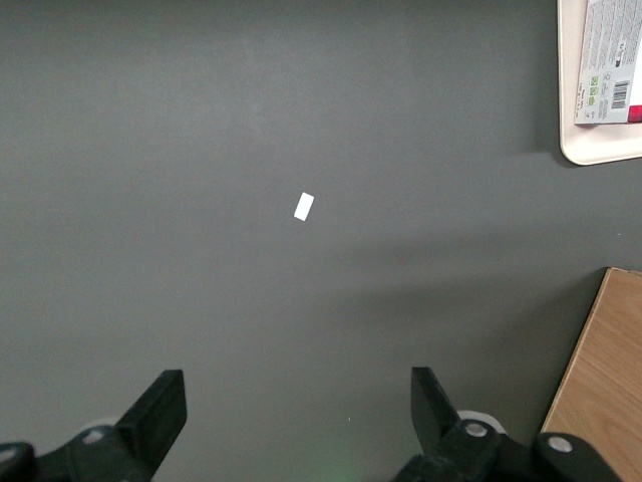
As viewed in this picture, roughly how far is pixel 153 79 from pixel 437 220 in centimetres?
43.6

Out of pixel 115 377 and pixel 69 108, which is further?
pixel 115 377

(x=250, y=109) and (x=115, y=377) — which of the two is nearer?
(x=250, y=109)

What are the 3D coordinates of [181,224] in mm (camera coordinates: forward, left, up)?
(569, 209, 32)

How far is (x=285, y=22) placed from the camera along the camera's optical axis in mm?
502

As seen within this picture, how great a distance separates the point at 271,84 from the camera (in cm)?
52.0

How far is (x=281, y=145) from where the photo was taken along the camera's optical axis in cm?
53.8

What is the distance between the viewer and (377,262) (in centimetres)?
57.2

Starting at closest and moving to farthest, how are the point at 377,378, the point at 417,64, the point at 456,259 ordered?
the point at 417,64 → the point at 456,259 → the point at 377,378

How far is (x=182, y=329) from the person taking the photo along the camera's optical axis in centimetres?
60.8

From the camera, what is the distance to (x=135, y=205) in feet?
1.850

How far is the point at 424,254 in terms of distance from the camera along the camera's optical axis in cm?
56.7

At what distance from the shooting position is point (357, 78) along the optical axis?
515mm

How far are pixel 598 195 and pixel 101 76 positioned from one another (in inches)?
27.66

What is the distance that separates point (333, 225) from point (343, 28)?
259 millimetres

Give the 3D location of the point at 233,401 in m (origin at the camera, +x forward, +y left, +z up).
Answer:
(0.635, 0.148, -0.253)

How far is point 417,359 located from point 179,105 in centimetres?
51.1

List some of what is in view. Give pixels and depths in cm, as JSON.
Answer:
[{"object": "box", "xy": [609, 60], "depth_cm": 46.8}]
